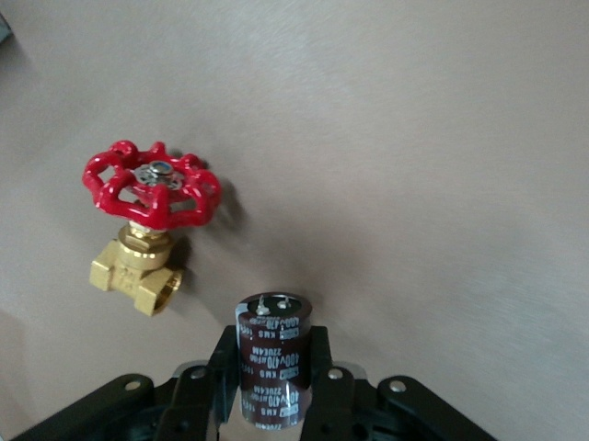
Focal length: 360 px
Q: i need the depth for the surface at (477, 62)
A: Approx. 14.0 centimetres
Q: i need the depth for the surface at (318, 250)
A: Approx. 16.5 centimetres
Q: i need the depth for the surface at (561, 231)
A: Approx. 14.6 centimetres
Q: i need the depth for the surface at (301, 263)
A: Approx. 16.7 centimetres
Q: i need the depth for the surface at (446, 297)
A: Approx. 15.9 centimetres
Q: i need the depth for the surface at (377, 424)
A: Approx. 10.6 centimetres
